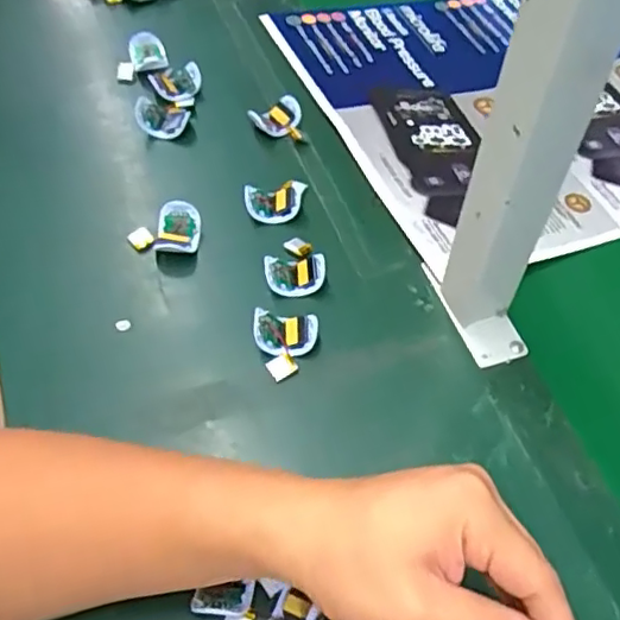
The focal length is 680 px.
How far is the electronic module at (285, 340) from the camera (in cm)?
46.1
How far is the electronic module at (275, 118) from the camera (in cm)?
59.6
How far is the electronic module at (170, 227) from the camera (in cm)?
51.4
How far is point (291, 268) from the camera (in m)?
0.493
